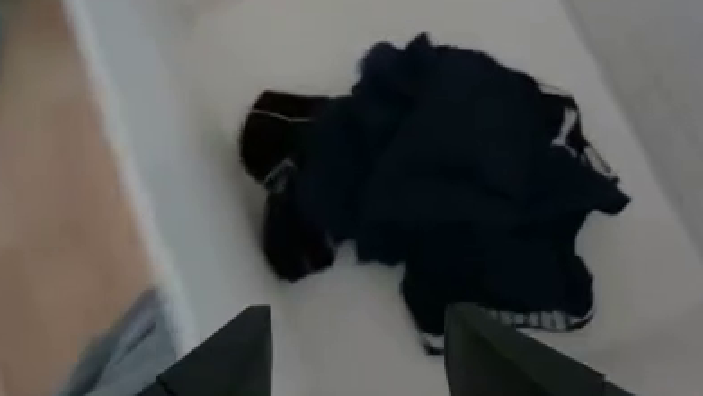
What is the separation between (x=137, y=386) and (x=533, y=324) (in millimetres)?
245

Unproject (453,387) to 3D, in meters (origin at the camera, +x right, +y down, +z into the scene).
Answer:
(0.017, 0.033, 0.101)

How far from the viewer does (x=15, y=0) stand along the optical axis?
1.508ft

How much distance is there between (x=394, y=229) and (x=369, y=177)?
0.034 m

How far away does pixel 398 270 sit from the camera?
1.294ft

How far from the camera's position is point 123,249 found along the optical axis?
0.405 m

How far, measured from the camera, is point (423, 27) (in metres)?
0.438

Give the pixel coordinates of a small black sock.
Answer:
(284,144)

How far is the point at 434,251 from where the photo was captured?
35.7 cm

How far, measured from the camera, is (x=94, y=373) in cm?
35.5

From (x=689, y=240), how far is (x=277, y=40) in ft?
1.019

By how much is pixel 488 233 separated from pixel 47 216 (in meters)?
0.309

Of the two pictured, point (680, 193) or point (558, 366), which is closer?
point (558, 366)

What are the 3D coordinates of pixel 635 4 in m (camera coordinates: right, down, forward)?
(0.167, -0.114, 0.364)

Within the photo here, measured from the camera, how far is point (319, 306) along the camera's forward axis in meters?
0.387

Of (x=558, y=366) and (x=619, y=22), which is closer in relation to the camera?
(x=558, y=366)

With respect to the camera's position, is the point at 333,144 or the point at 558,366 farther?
the point at 333,144

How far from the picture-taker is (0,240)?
406mm
